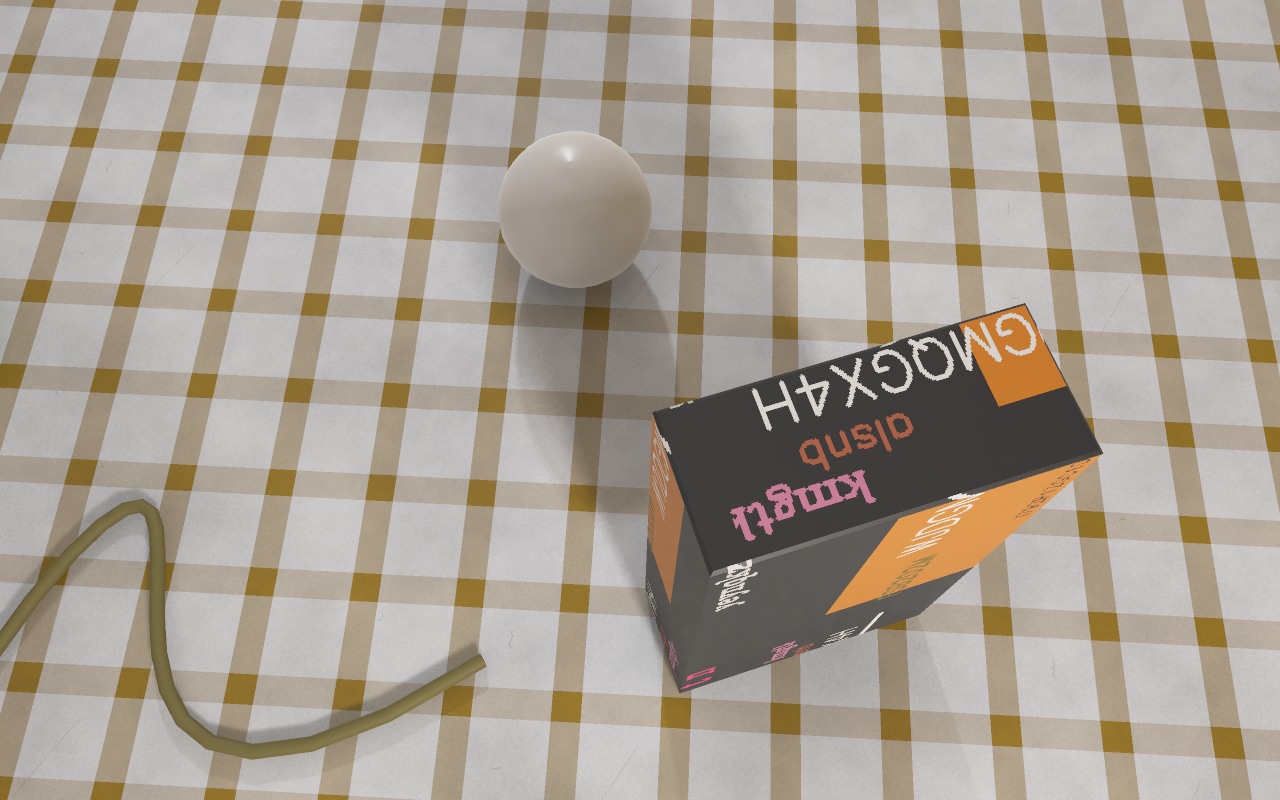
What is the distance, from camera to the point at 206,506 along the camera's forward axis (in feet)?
1.253

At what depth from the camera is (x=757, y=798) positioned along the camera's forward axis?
0.344 m

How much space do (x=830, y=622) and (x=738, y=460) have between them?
116mm

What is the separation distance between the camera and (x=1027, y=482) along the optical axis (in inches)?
8.87

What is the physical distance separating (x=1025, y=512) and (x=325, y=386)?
255 millimetres

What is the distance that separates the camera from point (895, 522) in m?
0.220

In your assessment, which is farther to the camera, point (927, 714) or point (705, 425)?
point (927, 714)

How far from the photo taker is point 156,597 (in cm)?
36.4

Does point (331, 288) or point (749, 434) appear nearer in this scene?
point (749, 434)

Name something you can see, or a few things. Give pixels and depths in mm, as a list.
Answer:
- ball [574,209]: 370 mm

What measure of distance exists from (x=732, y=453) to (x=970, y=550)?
0.306 ft

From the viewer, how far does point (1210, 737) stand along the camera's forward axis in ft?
1.157

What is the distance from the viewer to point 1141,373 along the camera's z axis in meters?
0.404

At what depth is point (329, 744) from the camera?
347 millimetres

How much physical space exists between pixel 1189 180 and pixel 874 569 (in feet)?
0.905

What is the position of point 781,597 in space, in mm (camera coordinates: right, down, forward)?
(34, 47, 256)

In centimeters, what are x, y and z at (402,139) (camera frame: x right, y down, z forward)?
(-9.8, -10.7, 44.5)

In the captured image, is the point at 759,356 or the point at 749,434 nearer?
the point at 749,434
